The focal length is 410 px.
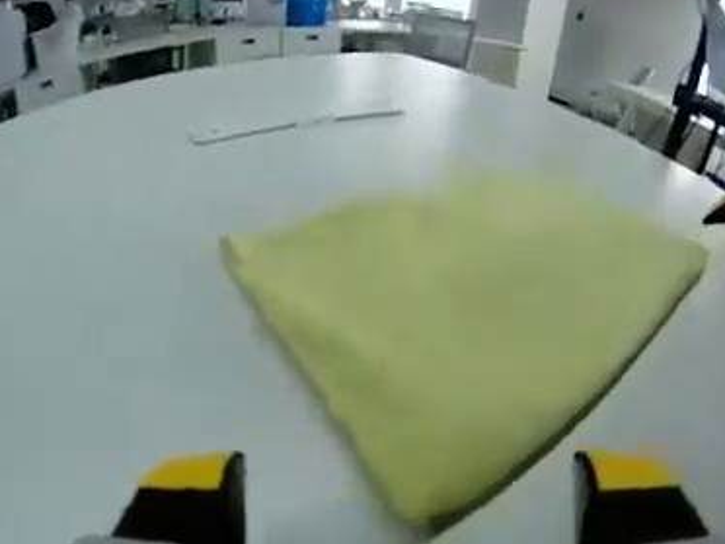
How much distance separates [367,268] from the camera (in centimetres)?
26.1

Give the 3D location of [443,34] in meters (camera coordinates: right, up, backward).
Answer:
(0.526, 1.678, -2.509)

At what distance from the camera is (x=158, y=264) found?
0.26 meters

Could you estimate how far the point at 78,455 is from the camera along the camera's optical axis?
0.14 metres

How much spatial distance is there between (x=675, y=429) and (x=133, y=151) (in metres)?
0.58

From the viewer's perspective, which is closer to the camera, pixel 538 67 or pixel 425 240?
pixel 425 240

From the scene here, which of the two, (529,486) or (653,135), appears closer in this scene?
(529,486)

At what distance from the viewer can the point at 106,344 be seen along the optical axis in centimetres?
20.0

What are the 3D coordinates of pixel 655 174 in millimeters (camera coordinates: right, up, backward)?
(452, 159, -510)

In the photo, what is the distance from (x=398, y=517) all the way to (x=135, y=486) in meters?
0.11

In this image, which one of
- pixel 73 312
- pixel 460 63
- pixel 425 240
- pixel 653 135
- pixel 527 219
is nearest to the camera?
pixel 73 312

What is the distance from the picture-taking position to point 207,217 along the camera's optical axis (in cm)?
31.3

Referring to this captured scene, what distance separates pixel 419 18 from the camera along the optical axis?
2.54m

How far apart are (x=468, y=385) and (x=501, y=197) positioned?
21.9cm

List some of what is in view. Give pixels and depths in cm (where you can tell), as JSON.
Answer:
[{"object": "thin pale strip", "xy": [295, 123], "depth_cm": 50.5}, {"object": "white table", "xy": [18, 334]}, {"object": "yellow folded garment", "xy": [476, 324], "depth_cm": 22.7}]

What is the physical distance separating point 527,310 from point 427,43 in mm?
2877

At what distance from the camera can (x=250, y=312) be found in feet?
0.75

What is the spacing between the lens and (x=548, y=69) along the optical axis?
403.3cm
